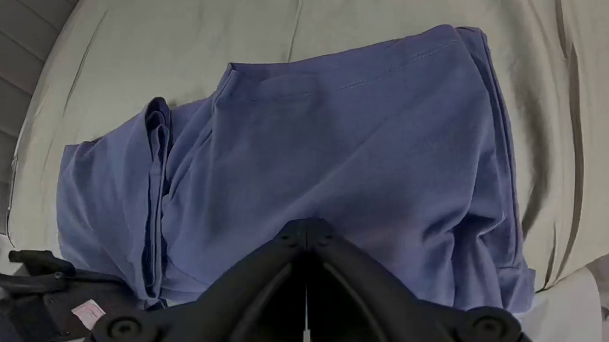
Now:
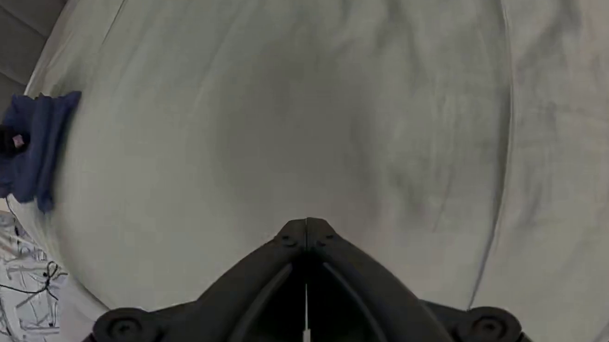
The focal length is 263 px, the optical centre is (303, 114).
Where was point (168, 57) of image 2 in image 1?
[106, 91]
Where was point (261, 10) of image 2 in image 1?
[155, 47]
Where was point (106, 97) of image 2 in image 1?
[72, 127]
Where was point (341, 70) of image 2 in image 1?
[187, 76]
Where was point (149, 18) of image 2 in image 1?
[98, 66]
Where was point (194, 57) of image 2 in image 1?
[119, 87]
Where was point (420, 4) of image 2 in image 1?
[241, 16]
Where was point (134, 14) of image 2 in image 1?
[89, 64]
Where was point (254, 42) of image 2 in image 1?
[149, 70]
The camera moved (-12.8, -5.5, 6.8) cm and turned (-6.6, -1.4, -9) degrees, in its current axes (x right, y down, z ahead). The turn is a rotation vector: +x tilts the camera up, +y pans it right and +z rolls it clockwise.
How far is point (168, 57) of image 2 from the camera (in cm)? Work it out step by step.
In image 1: (106, 91)
Lens distortion: too large to triangulate
Estimated depth: about 24.2 cm
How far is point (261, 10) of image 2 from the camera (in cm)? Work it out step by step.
In image 1: (155, 47)
Lens distortion: too large to triangulate
Estimated depth: about 22.2 cm
